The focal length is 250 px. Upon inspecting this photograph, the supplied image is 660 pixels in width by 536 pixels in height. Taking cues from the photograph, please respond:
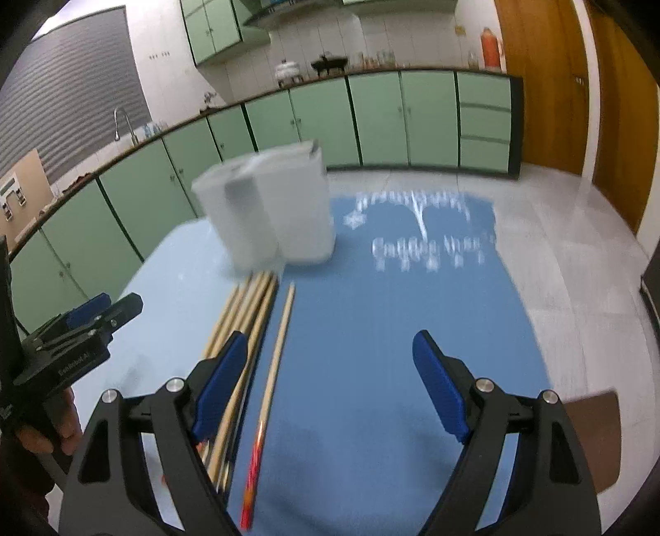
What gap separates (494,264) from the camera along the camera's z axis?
9.30 inches

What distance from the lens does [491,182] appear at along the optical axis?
4.665 ft

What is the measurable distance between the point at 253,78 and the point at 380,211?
104.78 inches

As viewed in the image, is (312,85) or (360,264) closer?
(360,264)

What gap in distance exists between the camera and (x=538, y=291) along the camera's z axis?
0.739 meters

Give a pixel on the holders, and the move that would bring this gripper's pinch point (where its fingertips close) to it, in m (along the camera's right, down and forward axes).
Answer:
(288, 210), offset (-0.045, -0.099, 0.130)

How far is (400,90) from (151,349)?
1787 millimetres

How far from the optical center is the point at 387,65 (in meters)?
1.281

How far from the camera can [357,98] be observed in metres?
1.450

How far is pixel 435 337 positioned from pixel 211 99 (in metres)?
2.703

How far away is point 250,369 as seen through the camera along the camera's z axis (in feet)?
0.656

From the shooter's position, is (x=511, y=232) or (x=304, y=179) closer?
(x=304, y=179)

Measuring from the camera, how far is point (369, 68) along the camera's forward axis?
1301mm

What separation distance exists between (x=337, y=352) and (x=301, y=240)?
0.136 m

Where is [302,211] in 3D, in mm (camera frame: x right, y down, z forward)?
(-30, -61, 257)

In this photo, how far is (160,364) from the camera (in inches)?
8.57

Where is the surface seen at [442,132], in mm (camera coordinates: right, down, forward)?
(750, -925, 1397)

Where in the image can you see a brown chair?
(594, 433)

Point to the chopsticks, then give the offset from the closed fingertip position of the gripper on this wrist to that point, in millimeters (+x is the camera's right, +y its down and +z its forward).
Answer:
(251,305), offset (-85, 1, 127)

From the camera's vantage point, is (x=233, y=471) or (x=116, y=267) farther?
(x=116, y=267)
